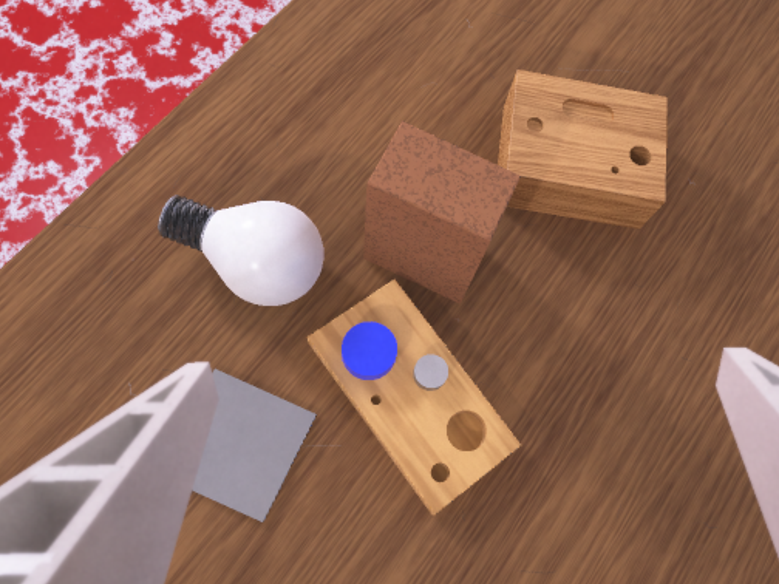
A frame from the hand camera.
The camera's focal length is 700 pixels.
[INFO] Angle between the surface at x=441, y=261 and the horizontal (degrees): 90
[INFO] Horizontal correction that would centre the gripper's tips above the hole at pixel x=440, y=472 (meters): 0.03
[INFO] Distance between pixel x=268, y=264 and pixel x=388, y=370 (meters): 0.09
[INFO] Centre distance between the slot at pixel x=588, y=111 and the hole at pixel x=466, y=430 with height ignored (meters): 0.21
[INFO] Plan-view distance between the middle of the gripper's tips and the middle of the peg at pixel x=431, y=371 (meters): 0.06
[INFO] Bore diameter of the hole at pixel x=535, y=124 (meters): 0.01
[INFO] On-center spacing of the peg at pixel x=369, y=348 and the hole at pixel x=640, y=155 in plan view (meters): 0.20
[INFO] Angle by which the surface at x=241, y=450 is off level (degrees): 0
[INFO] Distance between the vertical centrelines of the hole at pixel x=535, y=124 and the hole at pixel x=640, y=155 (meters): 0.07
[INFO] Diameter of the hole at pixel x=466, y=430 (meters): 0.02
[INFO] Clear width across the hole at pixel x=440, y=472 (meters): 0.01
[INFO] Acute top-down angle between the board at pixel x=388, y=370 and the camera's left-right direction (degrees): 54
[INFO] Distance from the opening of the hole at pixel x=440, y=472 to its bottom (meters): 0.01
